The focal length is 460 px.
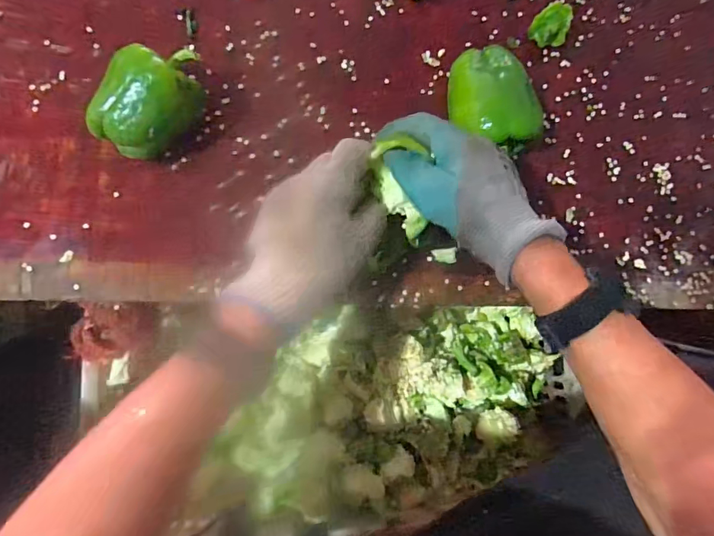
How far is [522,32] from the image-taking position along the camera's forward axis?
44.6 cm

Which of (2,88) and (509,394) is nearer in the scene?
(2,88)

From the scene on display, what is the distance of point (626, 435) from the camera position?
0.278m

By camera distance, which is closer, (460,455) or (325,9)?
(325,9)

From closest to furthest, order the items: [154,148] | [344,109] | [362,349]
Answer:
[154,148], [344,109], [362,349]

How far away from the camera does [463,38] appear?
439 millimetres

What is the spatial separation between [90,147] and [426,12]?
1.084ft

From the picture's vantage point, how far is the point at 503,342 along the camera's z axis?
0.537 metres

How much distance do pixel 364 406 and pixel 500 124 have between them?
305mm

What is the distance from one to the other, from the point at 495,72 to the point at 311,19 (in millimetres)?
180

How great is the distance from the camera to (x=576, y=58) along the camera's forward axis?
17.55 inches

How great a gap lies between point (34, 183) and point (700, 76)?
633 mm

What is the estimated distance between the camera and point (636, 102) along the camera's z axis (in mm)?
443

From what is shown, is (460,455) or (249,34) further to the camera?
(460,455)

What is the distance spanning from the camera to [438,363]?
50.4cm

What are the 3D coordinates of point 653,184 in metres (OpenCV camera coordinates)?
(0.290, -0.082, 0.436)

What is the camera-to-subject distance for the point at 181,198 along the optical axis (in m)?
0.400

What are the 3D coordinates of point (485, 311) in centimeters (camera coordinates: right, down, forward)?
(16.2, 5.5, 57.1)

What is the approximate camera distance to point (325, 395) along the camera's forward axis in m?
0.488

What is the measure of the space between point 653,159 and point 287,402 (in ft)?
1.451

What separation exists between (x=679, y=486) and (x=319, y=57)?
42.4 cm

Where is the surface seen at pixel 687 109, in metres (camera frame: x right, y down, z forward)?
(0.331, -0.158, 0.444)

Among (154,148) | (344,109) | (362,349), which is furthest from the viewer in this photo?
(362,349)
